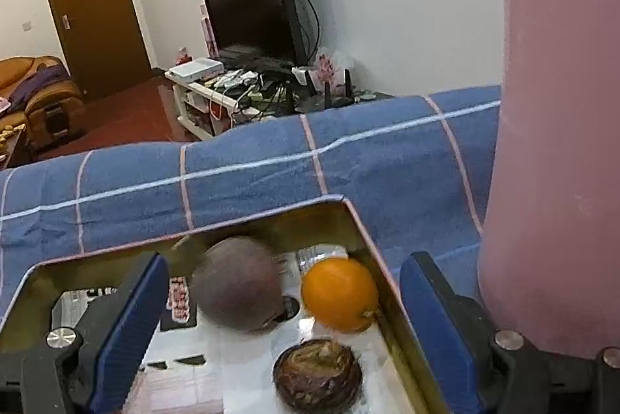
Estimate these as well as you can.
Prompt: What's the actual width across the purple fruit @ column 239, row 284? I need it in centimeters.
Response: about 4.4 centimeters

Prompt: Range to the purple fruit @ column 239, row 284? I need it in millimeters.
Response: about 179 millimeters

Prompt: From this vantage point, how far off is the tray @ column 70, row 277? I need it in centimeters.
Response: about 21.7 centimeters

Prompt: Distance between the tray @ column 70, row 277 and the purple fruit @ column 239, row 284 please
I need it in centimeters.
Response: about 12.1 centimeters

